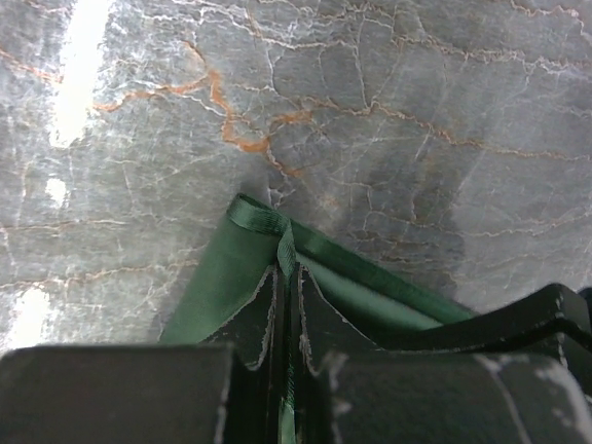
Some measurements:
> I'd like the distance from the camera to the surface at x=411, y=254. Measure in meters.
~0.169 m
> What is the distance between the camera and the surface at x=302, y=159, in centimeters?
~14.2 cm
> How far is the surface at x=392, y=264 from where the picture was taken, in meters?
~0.170 m
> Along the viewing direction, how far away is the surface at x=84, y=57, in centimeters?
~11.6 cm
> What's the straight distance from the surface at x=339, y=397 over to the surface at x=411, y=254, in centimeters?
~14.4 cm
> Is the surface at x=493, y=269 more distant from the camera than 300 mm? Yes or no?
No
